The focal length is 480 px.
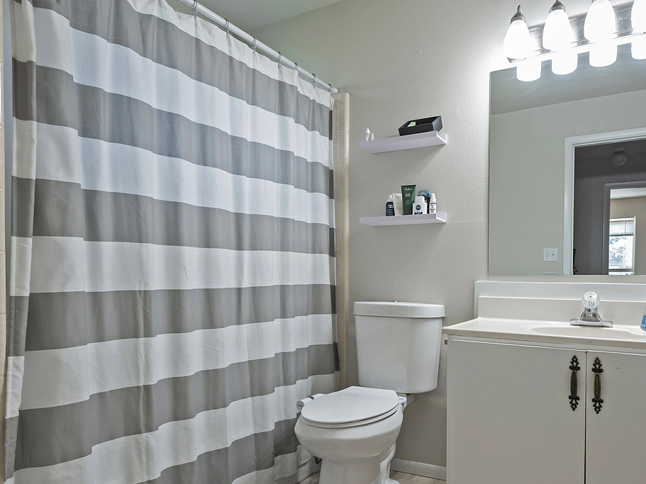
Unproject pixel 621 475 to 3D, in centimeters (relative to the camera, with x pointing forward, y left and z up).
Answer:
(145, -91, -72)

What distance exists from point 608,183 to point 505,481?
1.24 metres

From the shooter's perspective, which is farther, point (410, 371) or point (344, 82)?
point (344, 82)

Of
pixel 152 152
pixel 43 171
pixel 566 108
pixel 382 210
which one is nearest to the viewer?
pixel 43 171

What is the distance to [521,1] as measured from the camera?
2146mm

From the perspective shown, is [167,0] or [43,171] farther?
[167,0]

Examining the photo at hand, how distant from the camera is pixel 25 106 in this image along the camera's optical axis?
1268 mm

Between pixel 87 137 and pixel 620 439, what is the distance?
1.85 m

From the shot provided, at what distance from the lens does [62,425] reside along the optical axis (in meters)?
1.32

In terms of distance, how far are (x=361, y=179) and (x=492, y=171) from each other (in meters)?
0.68

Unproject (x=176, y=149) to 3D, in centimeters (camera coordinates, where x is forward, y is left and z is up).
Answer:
(165, 51, 32)

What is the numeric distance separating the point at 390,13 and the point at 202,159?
4.62 feet

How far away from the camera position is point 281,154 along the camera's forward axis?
2.15 metres

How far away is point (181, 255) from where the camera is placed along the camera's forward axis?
1.66 metres

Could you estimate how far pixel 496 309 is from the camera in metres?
2.11

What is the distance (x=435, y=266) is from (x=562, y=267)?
56 cm

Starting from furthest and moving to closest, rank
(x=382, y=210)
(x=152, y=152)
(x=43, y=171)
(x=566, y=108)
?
(x=382, y=210) > (x=566, y=108) > (x=152, y=152) > (x=43, y=171)

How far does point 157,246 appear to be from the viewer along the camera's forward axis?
1592 millimetres

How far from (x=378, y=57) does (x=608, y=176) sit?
1269 mm

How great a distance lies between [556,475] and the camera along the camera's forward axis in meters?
1.54

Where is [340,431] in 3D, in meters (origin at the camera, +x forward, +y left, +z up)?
(1.74, -0.06, -0.69)

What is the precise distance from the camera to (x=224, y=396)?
5.88 feet

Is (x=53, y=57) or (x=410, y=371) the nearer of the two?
(x=53, y=57)
